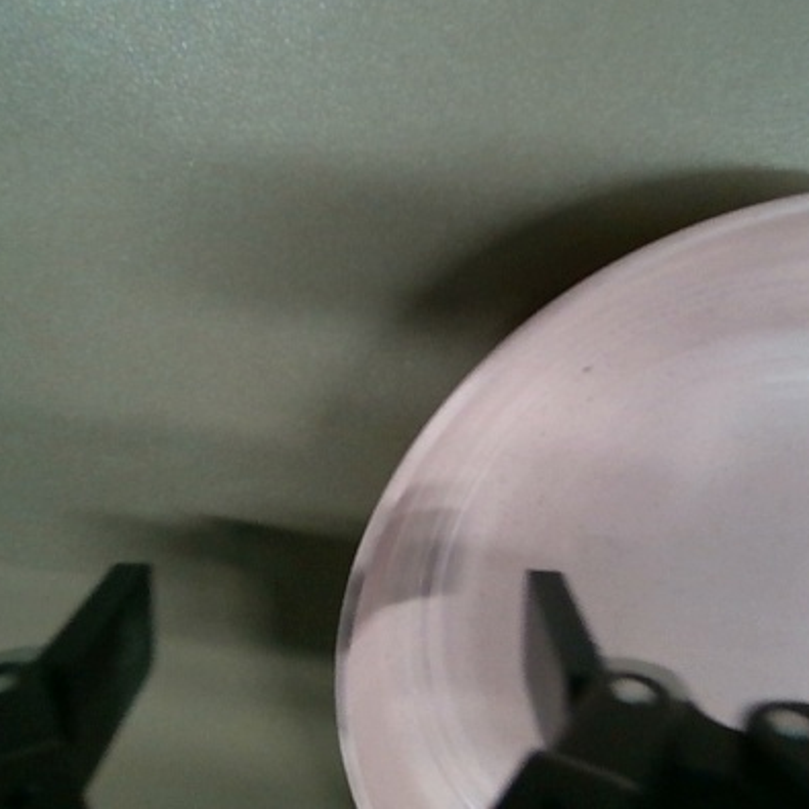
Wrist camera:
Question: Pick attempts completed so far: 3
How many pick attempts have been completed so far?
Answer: So far, 3 pick attempts have been completed.

Question: Say whether the arm needs to shift left or right to align with the pink plate at <752, 500>.
Answer: right

Question: remaining fingertip advance to the pink plate at <752, 500>? In mm, please.
Answer: 11

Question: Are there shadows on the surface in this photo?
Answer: Yes, there are dark shadows on the surface.

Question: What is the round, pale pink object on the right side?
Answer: It looks like a plate.

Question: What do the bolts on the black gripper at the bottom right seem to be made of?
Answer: Probably metal

